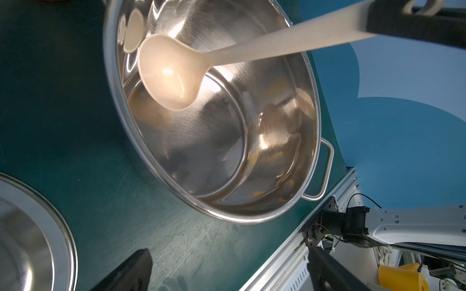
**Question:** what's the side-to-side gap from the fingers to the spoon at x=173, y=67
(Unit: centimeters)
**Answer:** 7.0 centimeters left

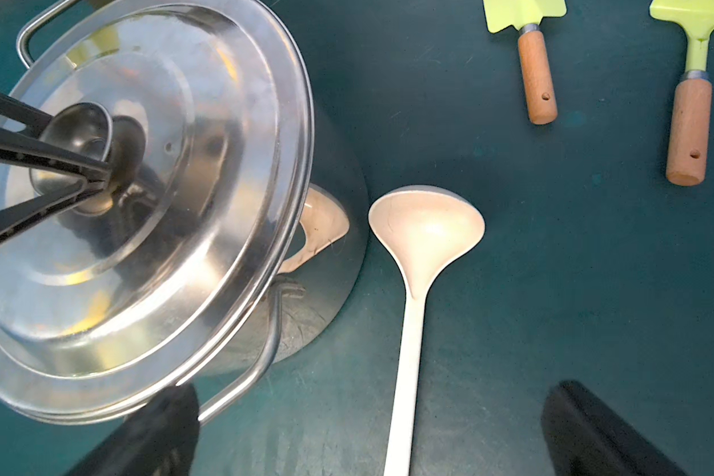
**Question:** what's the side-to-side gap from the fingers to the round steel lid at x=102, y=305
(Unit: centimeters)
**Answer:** 13.6 centimeters left

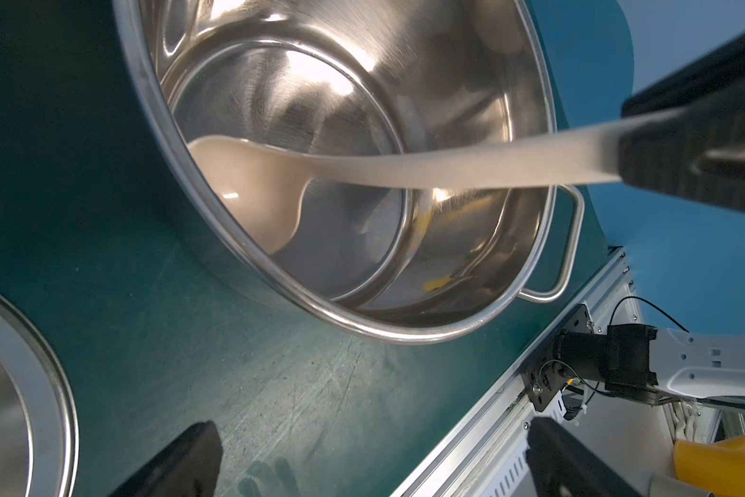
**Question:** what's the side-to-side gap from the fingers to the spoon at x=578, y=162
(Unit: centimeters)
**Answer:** 5.6 centimeters right

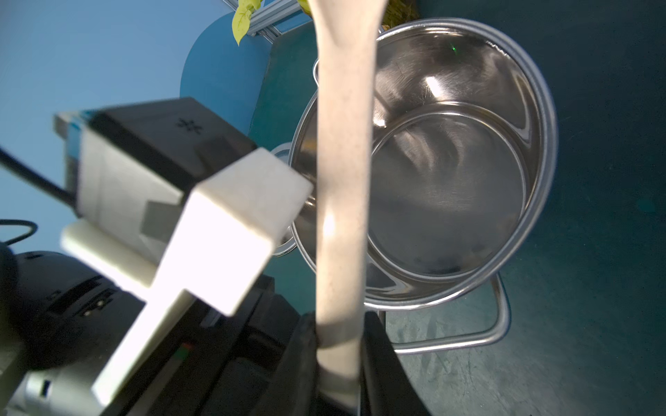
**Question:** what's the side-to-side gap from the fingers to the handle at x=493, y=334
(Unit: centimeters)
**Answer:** 10.0 centimeters right

